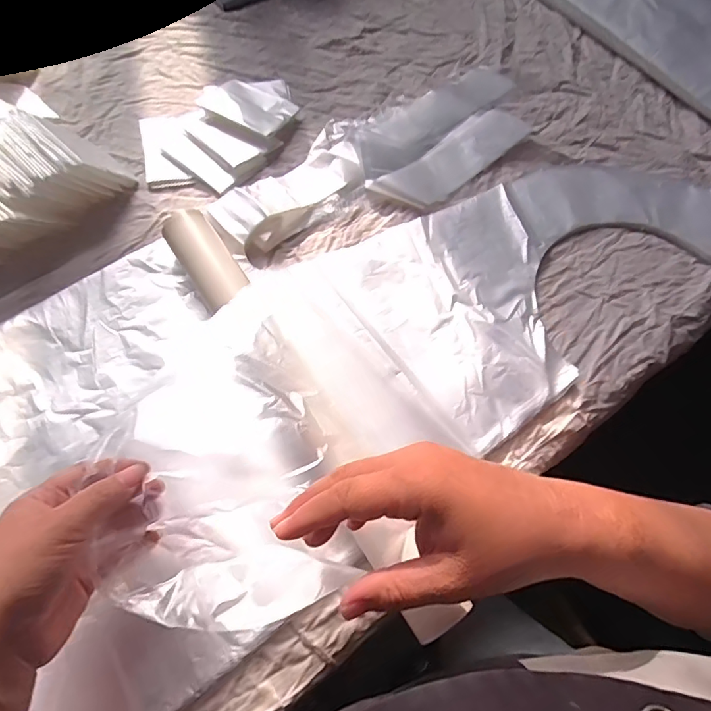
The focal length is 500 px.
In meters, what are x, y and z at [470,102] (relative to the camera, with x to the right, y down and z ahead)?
(0.124, -0.272, 0.536)

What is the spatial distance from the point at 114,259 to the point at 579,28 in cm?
59.7

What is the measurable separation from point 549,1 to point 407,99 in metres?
0.27

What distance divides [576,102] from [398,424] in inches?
16.75

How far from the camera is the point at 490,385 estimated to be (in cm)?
39.8

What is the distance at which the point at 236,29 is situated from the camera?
0.58 meters

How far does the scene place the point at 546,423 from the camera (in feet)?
1.29

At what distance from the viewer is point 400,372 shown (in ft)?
1.29

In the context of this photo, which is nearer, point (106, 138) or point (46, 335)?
point (46, 335)

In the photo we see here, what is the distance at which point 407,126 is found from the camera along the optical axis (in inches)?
20.05

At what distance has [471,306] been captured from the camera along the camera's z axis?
1.408 feet

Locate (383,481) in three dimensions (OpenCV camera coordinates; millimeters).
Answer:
(13, 57, 227)

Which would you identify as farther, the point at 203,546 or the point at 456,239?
the point at 456,239

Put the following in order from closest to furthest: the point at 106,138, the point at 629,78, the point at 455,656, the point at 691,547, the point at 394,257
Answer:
1. the point at 691,547
2. the point at 455,656
3. the point at 394,257
4. the point at 106,138
5. the point at 629,78

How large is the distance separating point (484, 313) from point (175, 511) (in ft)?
0.94

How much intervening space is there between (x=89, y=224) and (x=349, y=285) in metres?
0.25

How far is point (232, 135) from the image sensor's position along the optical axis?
1.607 feet

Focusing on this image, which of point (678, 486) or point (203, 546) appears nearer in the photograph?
point (203, 546)

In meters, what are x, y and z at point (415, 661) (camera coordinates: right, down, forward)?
(0.043, 0.223, 0.363)

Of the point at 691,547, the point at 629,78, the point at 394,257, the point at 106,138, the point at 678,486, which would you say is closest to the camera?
the point at 691,547

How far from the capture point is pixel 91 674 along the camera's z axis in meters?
0.30

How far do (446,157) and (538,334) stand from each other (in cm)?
21.1

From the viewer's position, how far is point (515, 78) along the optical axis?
0.56 m
